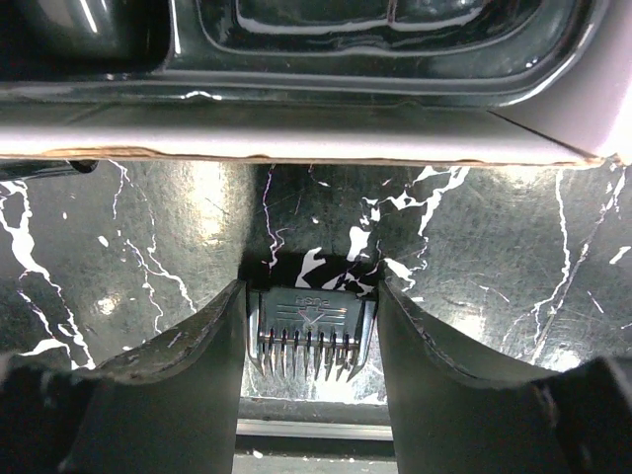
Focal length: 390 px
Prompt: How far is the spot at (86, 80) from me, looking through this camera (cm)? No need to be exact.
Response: Approx. 7cm.

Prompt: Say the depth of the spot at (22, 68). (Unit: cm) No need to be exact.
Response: Approx. 7cm.

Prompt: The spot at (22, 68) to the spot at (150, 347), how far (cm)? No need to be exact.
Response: Approx. 6cm.

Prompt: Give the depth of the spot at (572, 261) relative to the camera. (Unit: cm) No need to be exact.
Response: Approx. 15cm.

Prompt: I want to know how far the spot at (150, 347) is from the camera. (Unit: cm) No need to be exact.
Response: Approx. 9cm.

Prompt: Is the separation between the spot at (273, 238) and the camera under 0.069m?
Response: No.

